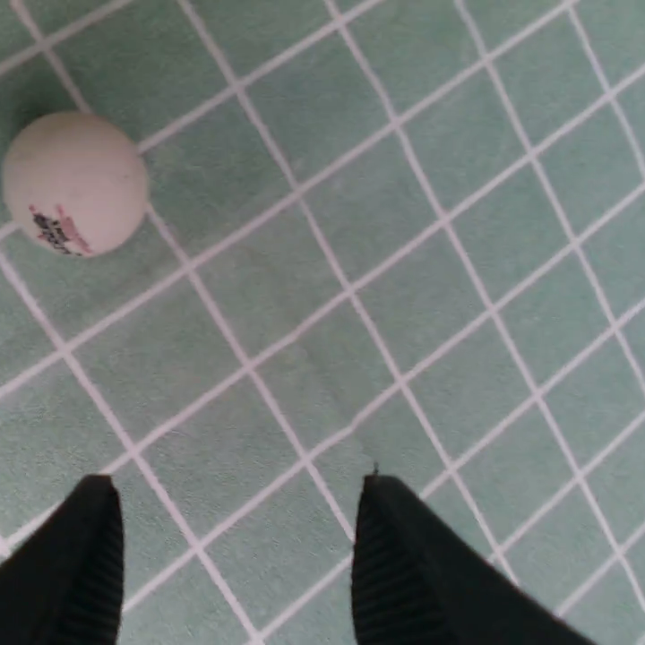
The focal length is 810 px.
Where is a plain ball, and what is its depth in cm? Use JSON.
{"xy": [76, 191], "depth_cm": 21.2}
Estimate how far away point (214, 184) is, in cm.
26.6
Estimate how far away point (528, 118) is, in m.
0.31
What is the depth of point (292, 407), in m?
0.28
